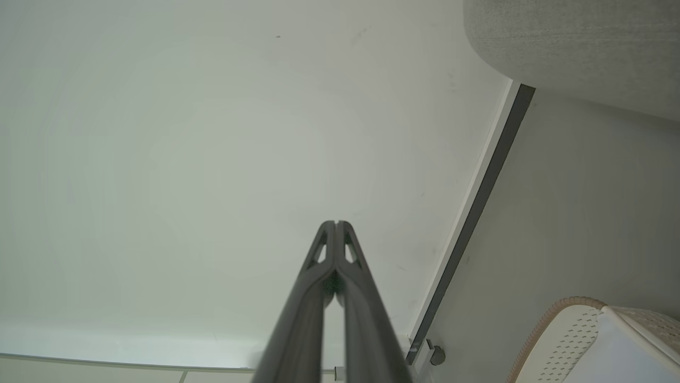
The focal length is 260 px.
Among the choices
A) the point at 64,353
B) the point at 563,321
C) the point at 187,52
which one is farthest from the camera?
the point at 64,353

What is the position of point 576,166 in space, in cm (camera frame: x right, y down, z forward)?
(43.6, -4.7, 45.6)

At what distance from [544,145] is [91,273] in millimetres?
1255

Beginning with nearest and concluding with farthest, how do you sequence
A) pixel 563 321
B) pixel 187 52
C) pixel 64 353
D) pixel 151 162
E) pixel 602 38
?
pixel 602 38 < pixel 563 321 < pixel 187 52 < pixel 151 162 < pixel 64 353

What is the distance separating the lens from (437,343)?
874 millimetres

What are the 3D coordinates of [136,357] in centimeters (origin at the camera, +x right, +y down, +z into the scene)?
(-74.9, 61.4, 92.2)

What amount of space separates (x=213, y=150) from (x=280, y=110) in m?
0.189

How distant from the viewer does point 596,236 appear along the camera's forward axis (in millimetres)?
410

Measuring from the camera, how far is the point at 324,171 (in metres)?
0.642

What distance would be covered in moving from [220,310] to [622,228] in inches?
40.35

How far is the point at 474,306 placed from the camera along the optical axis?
71.1 cm

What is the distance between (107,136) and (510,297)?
39.33 inches

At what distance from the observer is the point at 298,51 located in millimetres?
517

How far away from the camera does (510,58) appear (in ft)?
0.873

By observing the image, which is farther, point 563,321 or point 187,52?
point 187,52

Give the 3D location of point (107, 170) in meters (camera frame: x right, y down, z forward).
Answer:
(-0.559, -0.052, 0.608)

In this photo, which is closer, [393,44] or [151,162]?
[393,44]

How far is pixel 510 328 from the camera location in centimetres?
57.9

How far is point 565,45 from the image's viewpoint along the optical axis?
0.613 feet

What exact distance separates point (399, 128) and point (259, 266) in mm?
560

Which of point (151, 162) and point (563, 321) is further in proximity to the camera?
point (151, 162)

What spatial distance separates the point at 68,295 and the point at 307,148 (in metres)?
0.932

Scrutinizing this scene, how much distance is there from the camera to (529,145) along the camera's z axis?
0.568 meters
